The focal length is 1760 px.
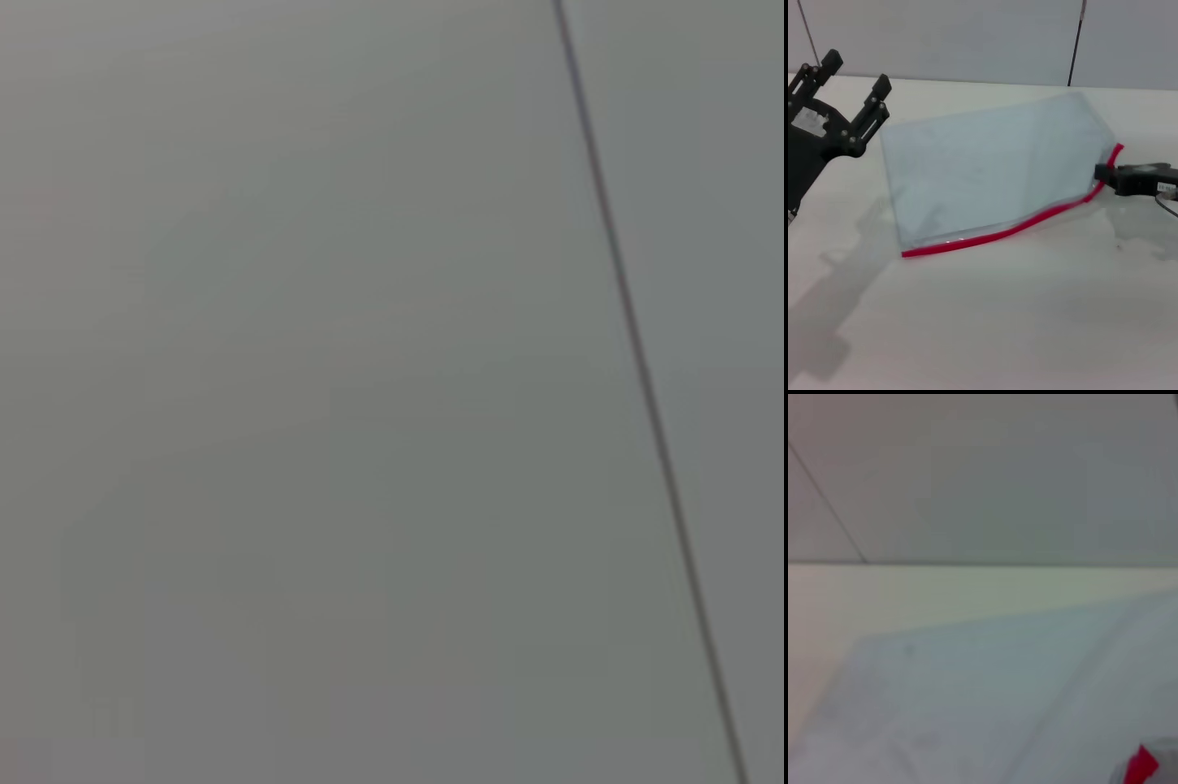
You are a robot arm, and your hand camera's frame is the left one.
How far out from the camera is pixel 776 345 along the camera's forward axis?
0.59 m

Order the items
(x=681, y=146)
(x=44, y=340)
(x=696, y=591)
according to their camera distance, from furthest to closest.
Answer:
(x=681, y=146) → (x=696, y=591) → (x=44, y=340)

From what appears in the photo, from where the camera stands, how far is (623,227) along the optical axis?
1.910 feet

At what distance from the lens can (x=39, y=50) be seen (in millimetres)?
517

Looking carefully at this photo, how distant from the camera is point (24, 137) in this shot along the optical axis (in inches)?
19.85

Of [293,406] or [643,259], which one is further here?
[643,259]

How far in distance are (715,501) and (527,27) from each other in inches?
6.69

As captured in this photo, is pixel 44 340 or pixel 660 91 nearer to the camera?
pixel 44 340

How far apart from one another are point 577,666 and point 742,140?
207 mm

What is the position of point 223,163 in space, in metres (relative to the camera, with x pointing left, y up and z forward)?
(0.050, 0.068, 0.529)

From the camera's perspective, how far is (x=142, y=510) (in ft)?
1.55

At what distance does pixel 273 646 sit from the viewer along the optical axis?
474mm

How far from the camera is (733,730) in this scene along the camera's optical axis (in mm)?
525

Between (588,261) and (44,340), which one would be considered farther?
(588,261)

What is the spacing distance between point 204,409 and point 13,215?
7.6 cm

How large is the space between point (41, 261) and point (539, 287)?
0.521ft

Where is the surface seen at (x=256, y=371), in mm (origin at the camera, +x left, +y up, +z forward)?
(39, 6, 505)

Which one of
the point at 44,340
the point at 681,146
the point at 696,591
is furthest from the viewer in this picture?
the point at 681,146

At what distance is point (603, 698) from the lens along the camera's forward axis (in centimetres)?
51.0

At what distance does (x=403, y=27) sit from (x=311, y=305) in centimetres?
10.9

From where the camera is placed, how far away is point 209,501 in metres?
0.48

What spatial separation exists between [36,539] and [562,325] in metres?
0.19

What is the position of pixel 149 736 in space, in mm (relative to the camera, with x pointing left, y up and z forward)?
(63, -89, 450)
